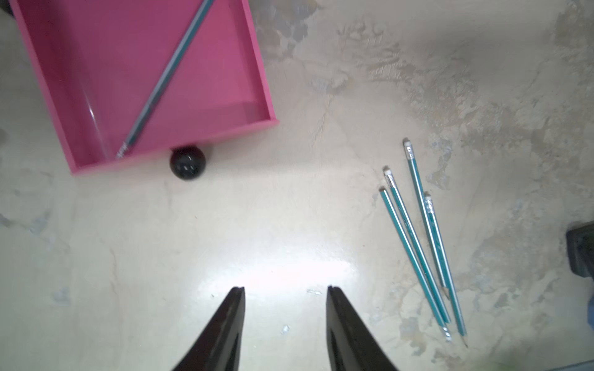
1. Distance of pixel column 114, row 139 from camera < 26 cm? Yes or no?
Yes.
2. For pixel column 249, row 183 and pixel column 529, row 134, whose distance to the camera is larger? Reply in plain English.
From the camera's viewpoint, the farther of pixel column 249, row 183 and pixel column 529, row 134 is pixel column 529, row 134.
3. Let me check the distance from pixel column 114, row 139 to pixel column 529, row 134. Roughly is fine. Reply in plain English.
The estimated distance from pixel column 529, row 134 to pixel column 114, row 139 is 46 cm.
4. Please tell me the depth of pixel column 448, row 91 as seen from the camera. Roughly is fine. Reply in plain English.
From the viewpoint of this photo, pixel column 448, row 91 is 24 cm away.
5. Could you estimate how far pixel column 460, row 74 is from the camera? Roughly is fine. Reply in plain English.
The range from the camera to pixel column 460, row 74 is 24 cm.
6. Let me know the depth of pixel column 183, row 197. Roughly is fine. Reply in plain English.
Pixel column 183, row 197 is at a depth of 21 cm.
7. distance from camera to pixel column 93, row 35? Roughly is fine. Reply in plain English.
The range from the camera to pixel column 93, row 35 is 18 cm.
8. how far is it pixel column 448, row 91 to pixel column 183, row 197
Roughly is fine. Reply in plain English.
The Euclidean distance from pixel column 448, row 91 to pixel column 183, row 197 measures 31 cm.
